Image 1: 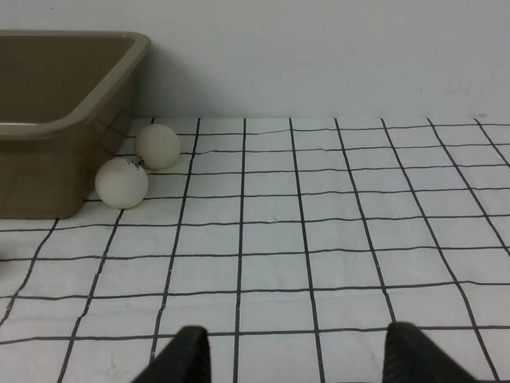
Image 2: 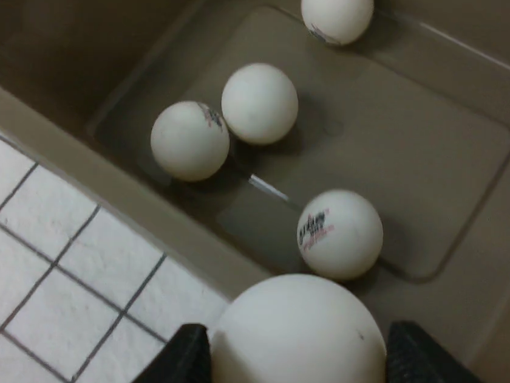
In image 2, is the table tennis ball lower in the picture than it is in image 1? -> no
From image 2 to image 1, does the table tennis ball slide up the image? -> no
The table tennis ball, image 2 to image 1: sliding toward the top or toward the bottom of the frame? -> toward the bottom
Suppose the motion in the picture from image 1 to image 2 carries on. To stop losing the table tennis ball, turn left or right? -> right
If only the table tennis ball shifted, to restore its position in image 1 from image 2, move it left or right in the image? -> left
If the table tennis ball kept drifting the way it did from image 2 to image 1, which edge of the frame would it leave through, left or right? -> left
